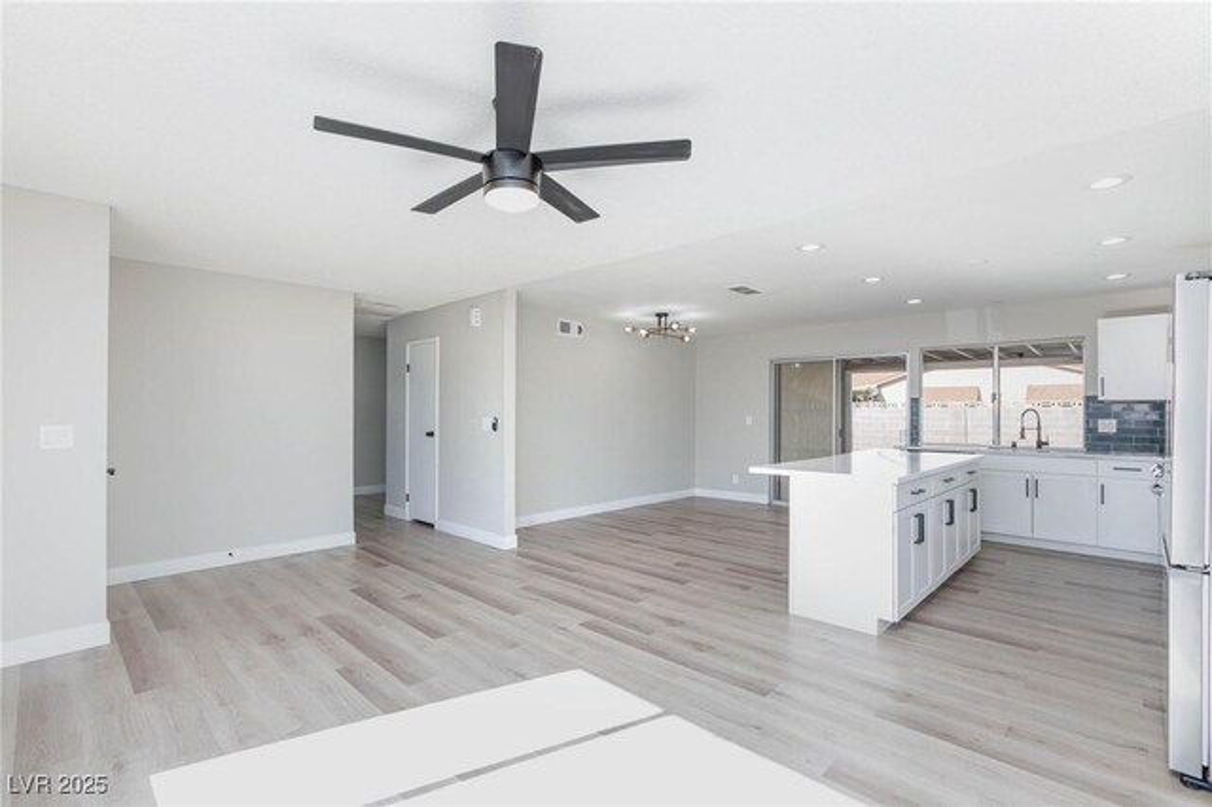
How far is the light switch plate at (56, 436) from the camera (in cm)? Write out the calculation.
Endpoints: (38, 437), (74, 437)
True size ≈ 18.5 cm
Apparent size = 74 - 38 = 36 px
Focal length ≈ 580 px
Distance from the camera = focal length × true size / apparent size = 580 × 18.5 / 36 = 298.1 cm
